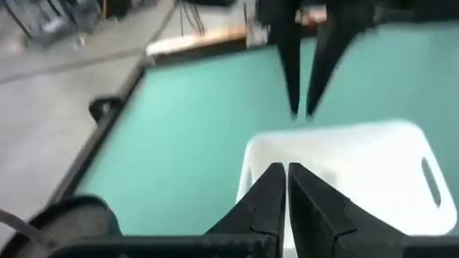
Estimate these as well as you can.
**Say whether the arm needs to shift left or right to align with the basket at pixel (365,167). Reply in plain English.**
Measured against the claw, the basket at pixel (365,167) lies right.

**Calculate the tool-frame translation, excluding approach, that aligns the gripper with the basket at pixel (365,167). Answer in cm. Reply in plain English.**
The alignment correction needed for the basket at pixel (365,167) in the tool frame is 12.2 cm to the right and 12.0 cm down.

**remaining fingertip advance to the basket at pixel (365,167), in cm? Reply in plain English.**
In the pointing direction, the distance still to close between the jaws and the basket at pixel (365,167) is 23.0 cm.

